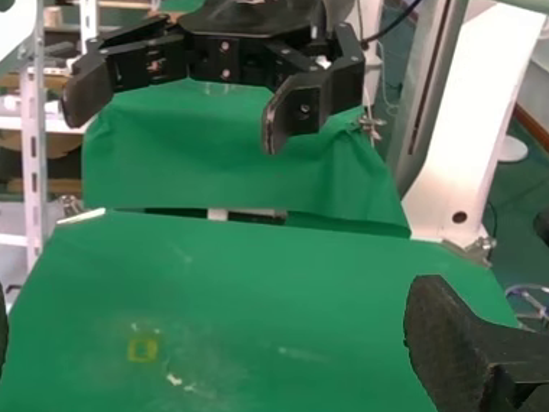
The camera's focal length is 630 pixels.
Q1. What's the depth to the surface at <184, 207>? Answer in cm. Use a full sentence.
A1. The distance from the camera to the surface at <184, 207> is 135.1cm.

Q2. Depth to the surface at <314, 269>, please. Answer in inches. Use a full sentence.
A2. Relative to the camera, the surface at <314, 269> sits at a depth of 32.6in.

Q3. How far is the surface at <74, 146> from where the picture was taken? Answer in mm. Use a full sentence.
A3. Relative to the camera, the surface at <74, 146> sits at a depth of 1687mm.

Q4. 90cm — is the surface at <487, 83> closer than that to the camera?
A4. No

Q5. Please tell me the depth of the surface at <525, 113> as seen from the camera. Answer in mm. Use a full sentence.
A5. Seen from the camera, the surface at <525, 113> lies at a depth of 3665mm.

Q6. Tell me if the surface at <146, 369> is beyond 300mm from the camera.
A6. Yes

